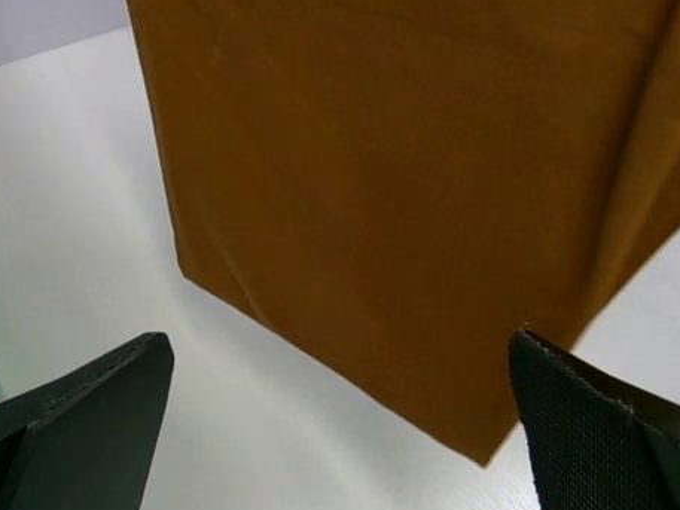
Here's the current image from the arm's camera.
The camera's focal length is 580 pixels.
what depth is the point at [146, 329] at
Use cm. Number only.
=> 47.7
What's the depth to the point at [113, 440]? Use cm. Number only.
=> 11.2
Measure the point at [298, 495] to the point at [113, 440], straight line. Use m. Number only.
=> 0.335
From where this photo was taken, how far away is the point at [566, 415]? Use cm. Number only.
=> 11.1
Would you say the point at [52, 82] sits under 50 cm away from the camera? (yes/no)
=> no
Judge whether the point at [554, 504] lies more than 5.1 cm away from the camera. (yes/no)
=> yes
